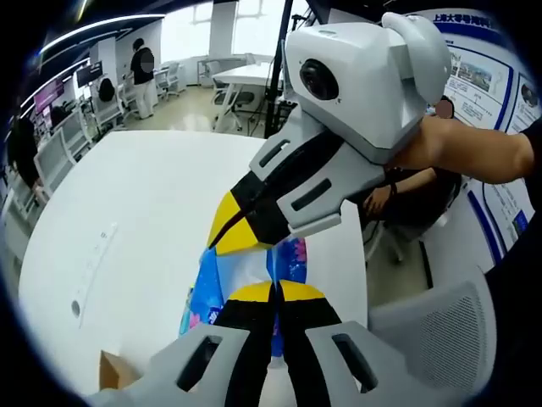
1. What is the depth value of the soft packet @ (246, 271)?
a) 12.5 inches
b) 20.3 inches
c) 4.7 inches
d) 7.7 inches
c) 4.7 inches
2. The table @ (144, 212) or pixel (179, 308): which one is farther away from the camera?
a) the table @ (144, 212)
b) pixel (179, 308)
a) the table @ (144, 212)
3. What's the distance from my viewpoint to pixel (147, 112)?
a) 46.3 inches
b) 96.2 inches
b) 96.2 inches
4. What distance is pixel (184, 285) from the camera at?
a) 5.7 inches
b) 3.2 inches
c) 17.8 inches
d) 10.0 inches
d) 10.0 inches
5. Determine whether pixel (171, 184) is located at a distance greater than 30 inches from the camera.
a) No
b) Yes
a) No
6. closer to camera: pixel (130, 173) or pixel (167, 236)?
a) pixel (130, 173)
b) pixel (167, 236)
b) pixel (167, 236)
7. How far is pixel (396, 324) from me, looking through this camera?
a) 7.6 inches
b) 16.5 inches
a) 7.6 inches
